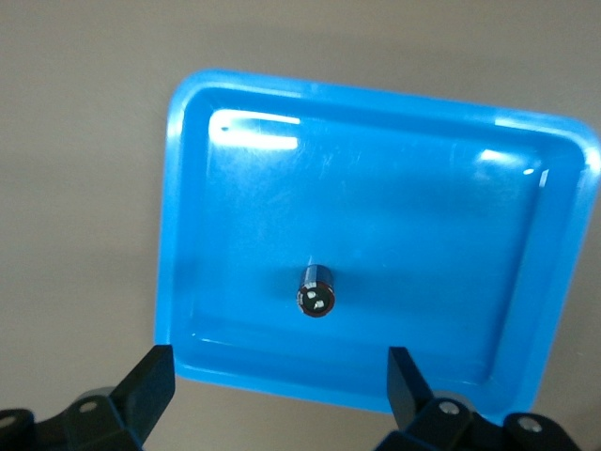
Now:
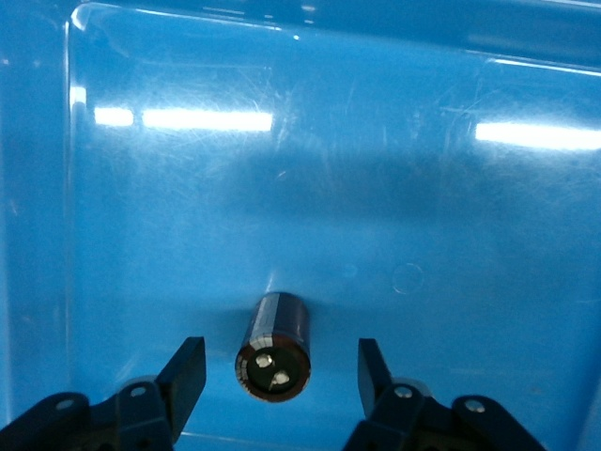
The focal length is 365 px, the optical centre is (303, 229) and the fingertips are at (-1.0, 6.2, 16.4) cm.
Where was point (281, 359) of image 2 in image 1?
[320, 294]
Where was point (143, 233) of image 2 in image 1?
[241, 229]
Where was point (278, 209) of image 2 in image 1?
[317, 217]
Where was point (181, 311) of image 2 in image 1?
[260, 274]
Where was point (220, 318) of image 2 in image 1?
[282, 278]
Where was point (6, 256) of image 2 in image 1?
[175, 229]
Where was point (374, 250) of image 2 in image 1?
[372, 239]
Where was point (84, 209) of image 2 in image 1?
[210, 215]
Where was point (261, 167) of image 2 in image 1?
[309, 193]
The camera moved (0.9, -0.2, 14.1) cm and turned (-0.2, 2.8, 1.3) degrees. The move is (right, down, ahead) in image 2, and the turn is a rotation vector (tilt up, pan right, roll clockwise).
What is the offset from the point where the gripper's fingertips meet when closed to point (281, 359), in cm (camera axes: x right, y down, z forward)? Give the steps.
In image 1: (320, 294)
Lens distortion: small
Without the rotation = (320, 294) rotated by (0.2, -2.8, -1.3) degrees = (304, 292)
Shift in y = 292 − 359 = -67 px
Pixels from centre = 292 − 229 = 63 px
Depth = (focal length × move down − pixels from centre × move ahead) / shift = (365 × (-0.2) − 63 × 14.1) / (-67) = (-73 − 888.3) / (-67) = -961.3 / (-67) = 14.3 cm
Right of the camera = (x − centre x) × depth / focal length = (281 − 303) × 14.3 / 365 = -0.9 cm
Down from the camera = (y − centre y) × depth / focal length = (359 − 229) × 14.3 / 365 = 5.1 cm
From the fingertips = (right, down, depth) − fingertips = (-0.9, 5.1, 14.3) − (-1.0, 6.2, 16.4) = (0.1, -1.1, -2.1) cm
Between the fingers? maybe
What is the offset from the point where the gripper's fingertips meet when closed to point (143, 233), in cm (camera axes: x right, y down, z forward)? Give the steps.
In image 1: (241, 229)
Lens distortion: small
Without the rotation = (241, 229) rotated by (0.2, -2.8, -1.3) degrees = (222, 229)
Shift in x = 222 − 143 = 79 px
Pixels from centre = 222 − 303 = -81 px
Depth = (focal length × move right − pixels from centre × move ahead) / shift = (365 × 0.9 − (-81) × 14.1) / 79 = (328.5 − (-1142.1)) / 79 = 1470.6 / 79 = 18.6 cm
Right of the camera = (x − centre x) × depth / focal length = (143 − 303) × 18.6 / 365 = -8.2 cm
Down from the camera = (y − centre y) × depth / focal length = (233 − 229) × 18.6 / 365 = 0.2 cm
From the fingertips = (right, down, depth) − fingertips = (-8.2, 0.2, 18.6) − (-1.0, 6.2, 16.4) = (-7.2, -6.0, 2.2) cm
Between the fingers? no
